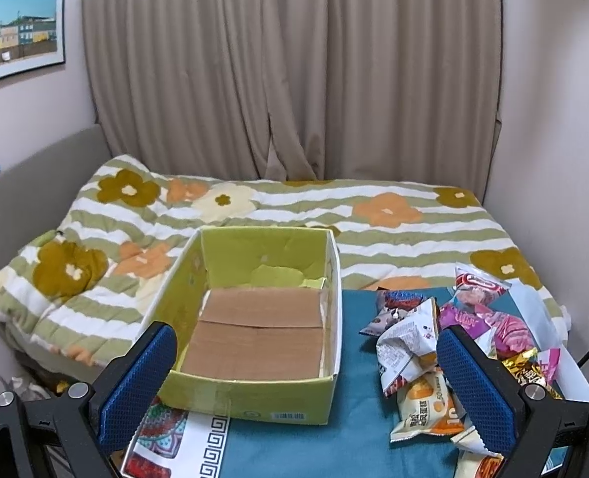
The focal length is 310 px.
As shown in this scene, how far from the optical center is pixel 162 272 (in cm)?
92.2

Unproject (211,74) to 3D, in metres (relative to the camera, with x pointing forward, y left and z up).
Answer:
(1.319, 0.414, 0.804)

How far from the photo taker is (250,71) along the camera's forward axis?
4.155 feet

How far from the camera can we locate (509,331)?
1.199 feet

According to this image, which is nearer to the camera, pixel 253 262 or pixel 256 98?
pixel 253 262

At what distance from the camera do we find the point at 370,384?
0.406 metres

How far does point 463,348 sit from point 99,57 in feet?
6.003

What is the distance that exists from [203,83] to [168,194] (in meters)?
0.574

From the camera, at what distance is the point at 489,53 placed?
104.8 centimetres

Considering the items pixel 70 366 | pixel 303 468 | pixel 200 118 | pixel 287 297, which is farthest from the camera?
pixel 200 118

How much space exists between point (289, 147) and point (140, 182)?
0.722m

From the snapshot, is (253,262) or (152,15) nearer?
(253,262)

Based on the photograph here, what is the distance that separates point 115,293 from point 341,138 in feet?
3.924

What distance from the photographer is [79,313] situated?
2.394ft

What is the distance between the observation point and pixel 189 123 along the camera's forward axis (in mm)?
1471

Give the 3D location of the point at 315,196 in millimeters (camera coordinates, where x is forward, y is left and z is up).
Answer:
(1310, -89, 181)

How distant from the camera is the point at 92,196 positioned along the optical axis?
1.081 metres

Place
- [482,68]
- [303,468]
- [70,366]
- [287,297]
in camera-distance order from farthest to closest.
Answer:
1. [482,68]
2. [70,366]
3. [287,297]
4. [303,468]

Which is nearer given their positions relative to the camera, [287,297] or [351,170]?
[287,297]

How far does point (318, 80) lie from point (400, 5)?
1.801 ft

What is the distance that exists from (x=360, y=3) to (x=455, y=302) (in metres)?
1.303

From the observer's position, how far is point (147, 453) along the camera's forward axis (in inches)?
11.99

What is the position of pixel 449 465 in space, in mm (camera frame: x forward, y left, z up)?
(276, -194, -292)
